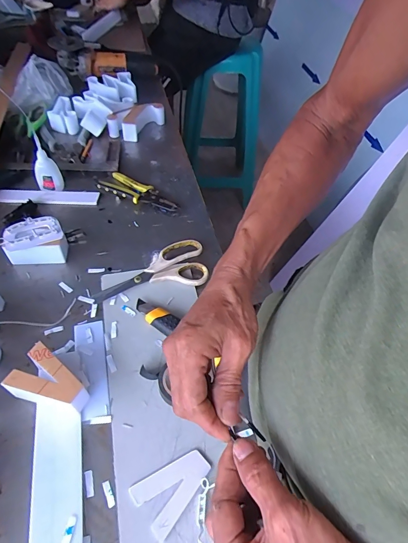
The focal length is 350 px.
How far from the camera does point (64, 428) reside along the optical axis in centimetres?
40.3

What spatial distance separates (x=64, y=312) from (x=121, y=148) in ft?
1.345

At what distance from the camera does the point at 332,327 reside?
9.54 inches

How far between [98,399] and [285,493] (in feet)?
0.871

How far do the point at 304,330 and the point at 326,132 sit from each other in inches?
8.89

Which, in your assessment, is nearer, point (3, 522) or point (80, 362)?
point (3, 522)

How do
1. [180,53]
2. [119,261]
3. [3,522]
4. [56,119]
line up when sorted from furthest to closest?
[180,53] → [56,119] → [119,261] → [3,522]

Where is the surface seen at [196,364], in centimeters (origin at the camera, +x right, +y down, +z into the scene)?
(-0.6, 7.2, 26.8)

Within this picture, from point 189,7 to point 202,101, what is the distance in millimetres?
387

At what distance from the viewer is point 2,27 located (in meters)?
1.049

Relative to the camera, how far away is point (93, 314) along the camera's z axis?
1.637ft

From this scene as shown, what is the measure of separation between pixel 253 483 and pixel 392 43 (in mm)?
330

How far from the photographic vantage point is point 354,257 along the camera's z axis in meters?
0.256

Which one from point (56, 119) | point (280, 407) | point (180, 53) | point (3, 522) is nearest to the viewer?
point (280, 407)

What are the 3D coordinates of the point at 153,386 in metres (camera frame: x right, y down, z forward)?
(-0.063, 0.144, 0.434)

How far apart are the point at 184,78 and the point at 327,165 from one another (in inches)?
44.76

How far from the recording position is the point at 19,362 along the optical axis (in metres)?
0.455

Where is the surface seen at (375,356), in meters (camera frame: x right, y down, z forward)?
(0.105, 0.053, 0.214)

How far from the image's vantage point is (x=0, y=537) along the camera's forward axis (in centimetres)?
34.3

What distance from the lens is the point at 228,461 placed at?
10.50 inches

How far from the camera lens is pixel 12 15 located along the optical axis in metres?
1.079

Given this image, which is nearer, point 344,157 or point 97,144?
point 344,157

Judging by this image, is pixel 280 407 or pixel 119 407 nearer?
pixel 280 407
